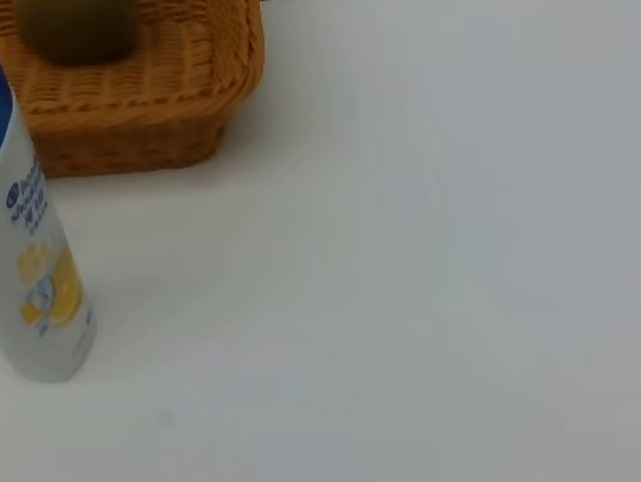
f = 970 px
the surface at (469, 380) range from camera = 18.2 inches
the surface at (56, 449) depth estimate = 17.5 inches
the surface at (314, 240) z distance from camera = 20.9 inches
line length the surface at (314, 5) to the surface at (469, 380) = 13.4 inches
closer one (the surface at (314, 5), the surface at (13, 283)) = the surface at (13, 283)
